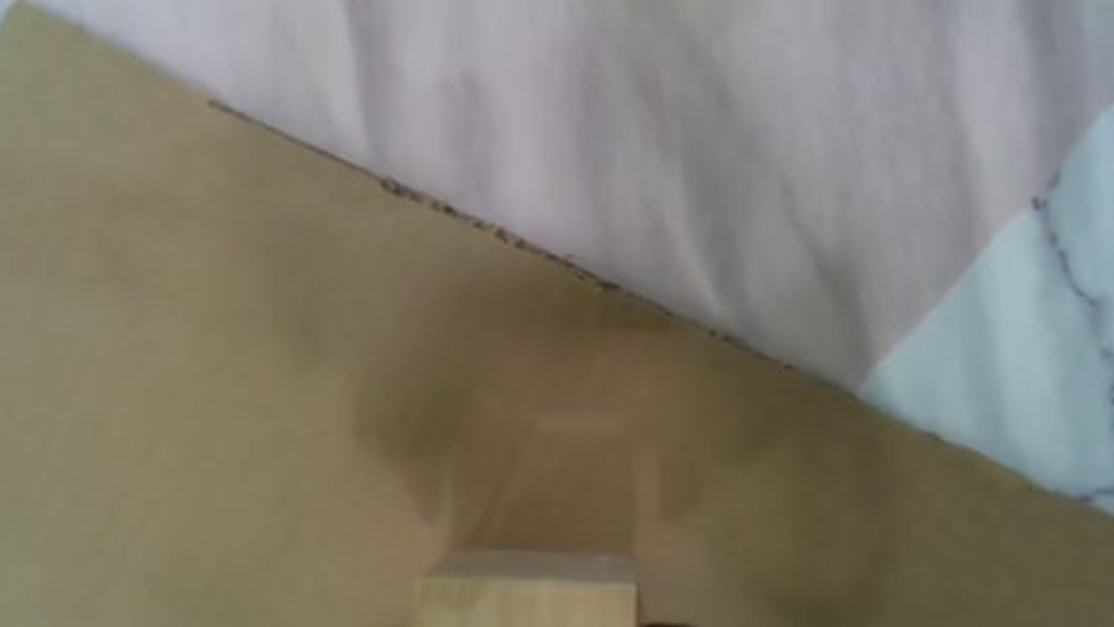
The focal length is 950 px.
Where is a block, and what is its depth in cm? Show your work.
Location: (522, 611)
Edge pixels: (414, 613), (636, 613)
Size in the image = 636 - 414 = 222 px
Physical size: about 5.9 cm
Depth = focal length * physical size / size in the image = 950 * 5.9 / 222 = 25.2 cm
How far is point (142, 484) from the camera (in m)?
0.319
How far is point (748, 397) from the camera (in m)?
0.314
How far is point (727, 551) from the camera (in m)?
0.312
